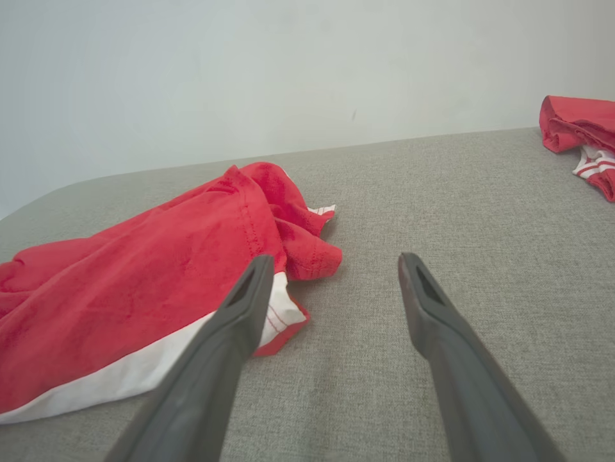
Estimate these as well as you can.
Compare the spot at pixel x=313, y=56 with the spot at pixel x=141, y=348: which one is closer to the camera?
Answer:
spot at pixel x=141, y=348
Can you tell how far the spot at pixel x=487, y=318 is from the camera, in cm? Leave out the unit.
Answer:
15.9
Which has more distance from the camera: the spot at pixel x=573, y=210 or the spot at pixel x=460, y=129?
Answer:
spot at pixel x=460, y=129
